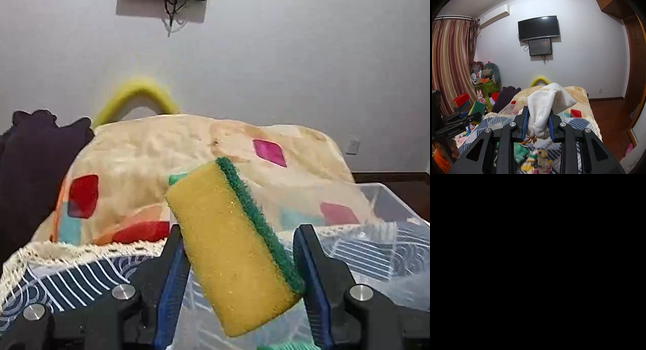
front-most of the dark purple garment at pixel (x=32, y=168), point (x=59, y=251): point (x=59, y=251)
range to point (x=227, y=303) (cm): 9.0
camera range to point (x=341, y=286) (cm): 7.9
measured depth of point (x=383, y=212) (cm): 33.6
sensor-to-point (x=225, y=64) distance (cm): 143.9
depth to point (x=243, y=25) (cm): 135.6
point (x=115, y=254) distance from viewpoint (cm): 31.6
